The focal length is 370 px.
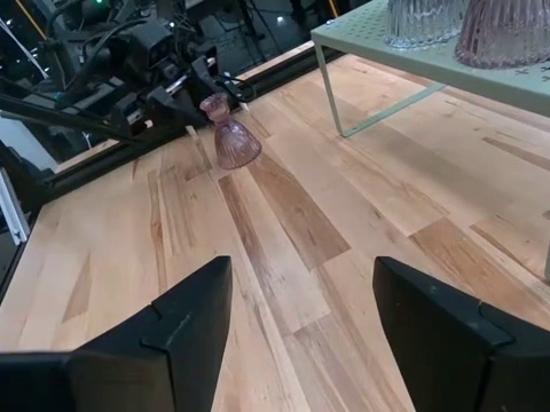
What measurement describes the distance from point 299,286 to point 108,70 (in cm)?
40.9

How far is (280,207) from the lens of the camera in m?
0.417

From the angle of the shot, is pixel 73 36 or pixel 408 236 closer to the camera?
pixel 408 236

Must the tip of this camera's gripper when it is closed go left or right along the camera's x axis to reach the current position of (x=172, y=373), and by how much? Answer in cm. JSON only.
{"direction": "left", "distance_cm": 2.6}

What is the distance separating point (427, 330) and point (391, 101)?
486 mm

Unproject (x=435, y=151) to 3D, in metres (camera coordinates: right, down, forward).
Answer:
(0.171, -0.058, 0.395)

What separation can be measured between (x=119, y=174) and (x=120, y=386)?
0.693 m

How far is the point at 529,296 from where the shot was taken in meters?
0.244

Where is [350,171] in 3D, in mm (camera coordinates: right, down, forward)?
(85, -40, 423)

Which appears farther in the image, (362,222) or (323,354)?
(362,222)

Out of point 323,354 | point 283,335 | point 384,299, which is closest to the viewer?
point 384,299

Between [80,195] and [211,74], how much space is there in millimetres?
327

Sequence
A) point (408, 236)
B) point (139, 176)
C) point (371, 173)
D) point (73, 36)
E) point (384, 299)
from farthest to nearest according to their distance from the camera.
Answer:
point (139, 176)
point (73, 36)
point (371, 173)
point (408, 236)
point (384, 299)

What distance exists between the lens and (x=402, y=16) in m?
0.277

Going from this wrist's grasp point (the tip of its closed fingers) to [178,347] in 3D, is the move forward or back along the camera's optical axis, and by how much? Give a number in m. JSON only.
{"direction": "back", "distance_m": 0.048}

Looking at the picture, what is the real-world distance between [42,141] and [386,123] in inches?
77.09

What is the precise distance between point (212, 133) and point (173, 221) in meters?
0.237

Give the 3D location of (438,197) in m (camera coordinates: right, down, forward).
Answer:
(0.151, -0.008, 0.343)

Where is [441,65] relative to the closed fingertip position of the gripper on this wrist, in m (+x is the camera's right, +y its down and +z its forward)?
(0.096, -0.108, 0.127)

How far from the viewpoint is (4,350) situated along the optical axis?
0.398 meters

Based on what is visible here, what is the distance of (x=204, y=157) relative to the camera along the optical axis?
1.939 ft

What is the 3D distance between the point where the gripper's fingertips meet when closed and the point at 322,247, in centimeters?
24.1

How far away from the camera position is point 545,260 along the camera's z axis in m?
0.259

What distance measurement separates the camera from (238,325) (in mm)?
312

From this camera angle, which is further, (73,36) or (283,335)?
(73,36)

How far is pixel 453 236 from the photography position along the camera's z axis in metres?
0.304

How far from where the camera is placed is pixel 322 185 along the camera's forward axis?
42.1cm
